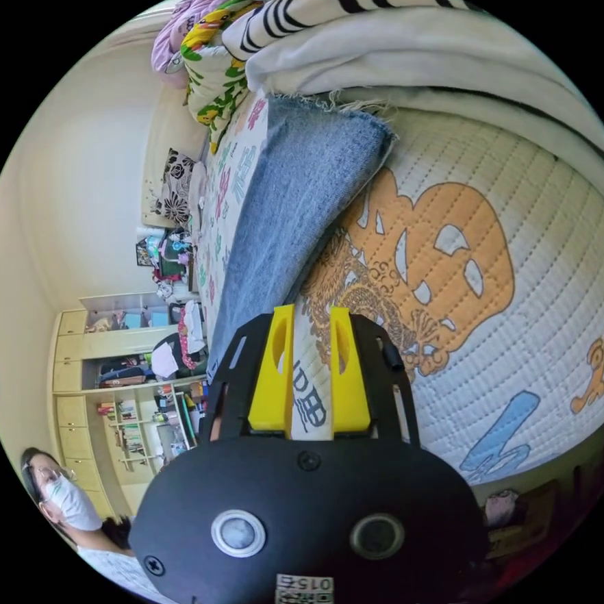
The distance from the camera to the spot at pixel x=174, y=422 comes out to 164.4 centimetres.
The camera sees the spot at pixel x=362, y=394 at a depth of 6.5 centimetres.
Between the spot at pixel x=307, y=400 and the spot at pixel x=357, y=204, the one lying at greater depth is the spot at pixel x=307, y=400.
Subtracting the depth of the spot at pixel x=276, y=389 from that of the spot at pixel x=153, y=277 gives 168.2 centimetres.
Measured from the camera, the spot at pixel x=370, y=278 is 12.8 centimetres away.
